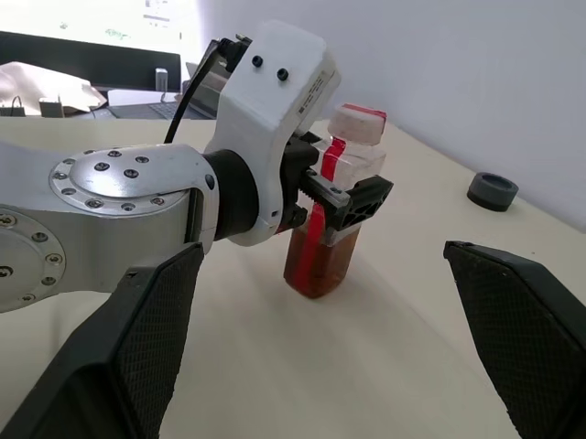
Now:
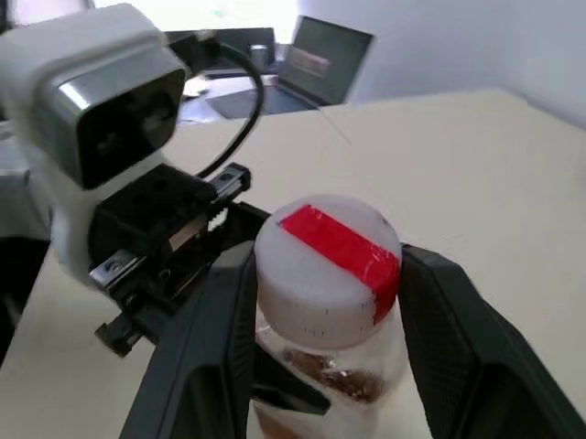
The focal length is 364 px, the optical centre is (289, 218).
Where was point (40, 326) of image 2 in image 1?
out of view
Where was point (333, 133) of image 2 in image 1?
hidden
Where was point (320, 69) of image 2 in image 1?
hidden
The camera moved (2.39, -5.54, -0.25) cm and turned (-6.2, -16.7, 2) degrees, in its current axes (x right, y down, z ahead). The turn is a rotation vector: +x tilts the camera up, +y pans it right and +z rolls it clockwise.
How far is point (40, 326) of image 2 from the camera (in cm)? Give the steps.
Same point in image 1: out of view, so can't triangulate
Depth ≈ 29.9 cm
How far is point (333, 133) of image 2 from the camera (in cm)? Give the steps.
Same point in image 1: hidden, so can't triangulate
Depth ≈ 56.7 cm
